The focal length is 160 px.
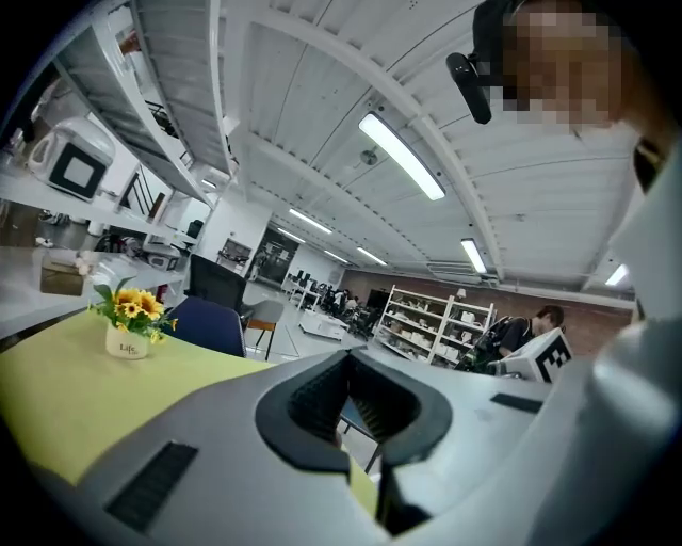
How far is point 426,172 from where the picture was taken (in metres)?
1.364

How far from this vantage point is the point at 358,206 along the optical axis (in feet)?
9.922

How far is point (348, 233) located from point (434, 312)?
3266 mm

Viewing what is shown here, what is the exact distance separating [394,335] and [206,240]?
6.292 m

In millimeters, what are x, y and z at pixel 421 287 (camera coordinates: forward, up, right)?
(4389, -461, 2259)

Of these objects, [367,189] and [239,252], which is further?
[239,252]

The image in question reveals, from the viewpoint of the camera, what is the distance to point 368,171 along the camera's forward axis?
2.180 meters

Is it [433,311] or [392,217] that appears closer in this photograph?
[392,217]

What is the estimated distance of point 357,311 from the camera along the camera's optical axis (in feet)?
15.138

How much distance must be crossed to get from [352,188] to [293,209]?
5.478 feet

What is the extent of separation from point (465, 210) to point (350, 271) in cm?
429.1

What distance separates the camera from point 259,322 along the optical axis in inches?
61.43

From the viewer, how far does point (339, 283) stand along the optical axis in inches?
214.44

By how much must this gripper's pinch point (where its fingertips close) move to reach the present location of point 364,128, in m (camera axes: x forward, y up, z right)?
(1.058, 1.347, 0.187)

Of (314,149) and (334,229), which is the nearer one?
(314,149)

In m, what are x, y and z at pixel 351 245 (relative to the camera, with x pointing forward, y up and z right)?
(4.955, 0.801, 0.240)

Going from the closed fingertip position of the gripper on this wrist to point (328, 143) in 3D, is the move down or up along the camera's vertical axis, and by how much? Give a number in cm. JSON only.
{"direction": "up", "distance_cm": 183.9}

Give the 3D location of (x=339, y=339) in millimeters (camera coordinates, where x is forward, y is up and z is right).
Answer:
(3618, -1605, -94)

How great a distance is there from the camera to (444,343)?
3.299m

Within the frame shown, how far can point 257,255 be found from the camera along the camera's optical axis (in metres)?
4.651

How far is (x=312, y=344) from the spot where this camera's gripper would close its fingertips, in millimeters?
3047

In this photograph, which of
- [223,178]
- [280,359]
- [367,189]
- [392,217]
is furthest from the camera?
[223,178]

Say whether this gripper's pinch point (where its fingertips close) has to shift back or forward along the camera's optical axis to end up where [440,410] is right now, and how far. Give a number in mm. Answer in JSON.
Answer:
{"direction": "back", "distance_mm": 66}

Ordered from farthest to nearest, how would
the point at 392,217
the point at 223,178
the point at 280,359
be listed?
the point at 223,178 → the point at 392,217 → the point at 280,359

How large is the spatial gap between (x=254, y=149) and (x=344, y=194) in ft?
6.510

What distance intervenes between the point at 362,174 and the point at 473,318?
3712 mm

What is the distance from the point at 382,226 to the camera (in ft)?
11.077
